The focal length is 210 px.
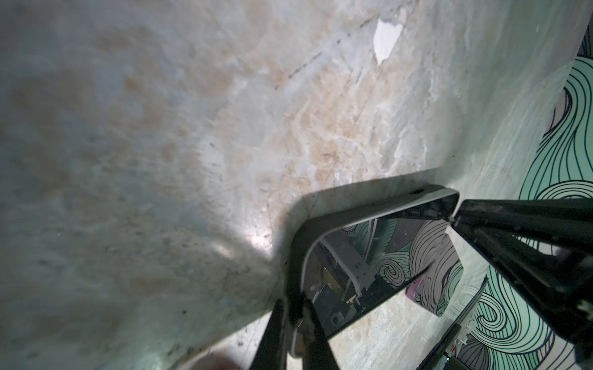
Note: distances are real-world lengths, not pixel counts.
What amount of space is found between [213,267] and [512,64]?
0.960ft

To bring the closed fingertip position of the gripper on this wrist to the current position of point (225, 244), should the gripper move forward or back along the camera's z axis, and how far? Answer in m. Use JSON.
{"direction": "back", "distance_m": 0.020}

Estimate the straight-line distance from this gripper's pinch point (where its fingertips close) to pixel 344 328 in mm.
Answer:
53

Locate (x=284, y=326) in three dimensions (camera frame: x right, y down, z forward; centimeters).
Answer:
(-0.3, 5.0, 8.1)

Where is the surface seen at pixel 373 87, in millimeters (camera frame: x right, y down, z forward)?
(37, -44, 95)

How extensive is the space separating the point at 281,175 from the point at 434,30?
11.1 cm

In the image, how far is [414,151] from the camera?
13.3 cm

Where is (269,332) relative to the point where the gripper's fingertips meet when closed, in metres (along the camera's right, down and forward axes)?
(-0.007, -0.004, -0.021)

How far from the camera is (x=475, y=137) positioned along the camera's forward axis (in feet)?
0.625

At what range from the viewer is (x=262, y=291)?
91 millimetres

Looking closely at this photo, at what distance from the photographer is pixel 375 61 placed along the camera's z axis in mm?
91

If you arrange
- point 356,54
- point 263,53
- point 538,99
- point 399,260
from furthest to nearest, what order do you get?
point 538,99, point 399,260, point 356,54, point 263,53

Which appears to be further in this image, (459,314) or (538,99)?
(459,314)

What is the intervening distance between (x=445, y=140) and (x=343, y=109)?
11.4cm

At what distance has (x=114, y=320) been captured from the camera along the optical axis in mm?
60

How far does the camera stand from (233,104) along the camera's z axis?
0.062 m

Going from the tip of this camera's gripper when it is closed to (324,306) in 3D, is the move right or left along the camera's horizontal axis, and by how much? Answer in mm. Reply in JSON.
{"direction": "right", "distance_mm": 18}

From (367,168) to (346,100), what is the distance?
3.7 centimetres

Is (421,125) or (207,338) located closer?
(207,338)

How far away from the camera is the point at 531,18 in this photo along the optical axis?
0.184 m

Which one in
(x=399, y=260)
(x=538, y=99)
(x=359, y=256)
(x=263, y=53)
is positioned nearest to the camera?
(x=263, y=53)

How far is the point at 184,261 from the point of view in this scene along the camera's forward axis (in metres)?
0.067

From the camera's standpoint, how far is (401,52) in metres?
0.099

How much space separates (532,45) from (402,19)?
233 millimetres

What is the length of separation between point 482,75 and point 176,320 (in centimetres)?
24.2

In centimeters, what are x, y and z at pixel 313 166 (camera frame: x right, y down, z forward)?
(0.9, -0.9, 8.8)
